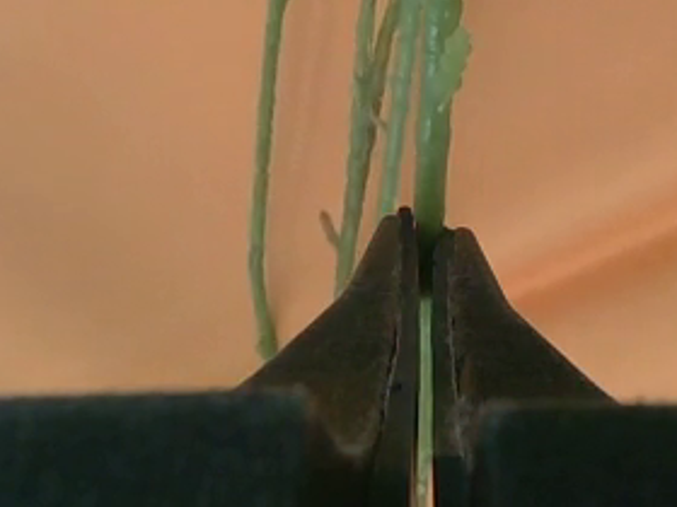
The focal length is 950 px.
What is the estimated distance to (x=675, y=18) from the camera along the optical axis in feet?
0.73

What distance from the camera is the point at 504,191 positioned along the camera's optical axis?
0.27 m

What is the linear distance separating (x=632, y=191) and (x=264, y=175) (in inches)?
5.07

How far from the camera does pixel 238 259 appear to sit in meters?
0.35

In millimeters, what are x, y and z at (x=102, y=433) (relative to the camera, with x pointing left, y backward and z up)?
(8, -36, -6)

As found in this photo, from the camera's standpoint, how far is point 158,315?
384 millimetres

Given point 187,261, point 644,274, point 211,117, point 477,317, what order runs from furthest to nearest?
point 187,261, point 211,117, point 644,274, point 477,317

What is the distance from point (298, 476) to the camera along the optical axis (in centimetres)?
3.9

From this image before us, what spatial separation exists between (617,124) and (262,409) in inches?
8.71

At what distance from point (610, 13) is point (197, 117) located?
15.7 cm

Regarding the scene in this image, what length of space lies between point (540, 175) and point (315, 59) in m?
0.08

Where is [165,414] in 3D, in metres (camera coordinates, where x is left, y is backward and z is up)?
(0.006, -0.036, -0.006)

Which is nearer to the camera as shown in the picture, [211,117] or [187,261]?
[211,117]

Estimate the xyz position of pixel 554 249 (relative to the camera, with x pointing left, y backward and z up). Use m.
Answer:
(-0.061, -0.266, 0.001)

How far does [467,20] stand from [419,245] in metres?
0.14

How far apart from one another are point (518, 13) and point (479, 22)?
0.040 ft

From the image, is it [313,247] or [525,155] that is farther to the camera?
[313,247]

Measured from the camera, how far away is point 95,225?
389 mm

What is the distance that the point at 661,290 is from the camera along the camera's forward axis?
25.0cm

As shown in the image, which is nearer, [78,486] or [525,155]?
[78,486]

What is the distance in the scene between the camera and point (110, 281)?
395mm

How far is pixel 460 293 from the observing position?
0.360 ft

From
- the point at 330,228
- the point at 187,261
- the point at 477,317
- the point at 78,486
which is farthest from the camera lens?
the point at 187,261
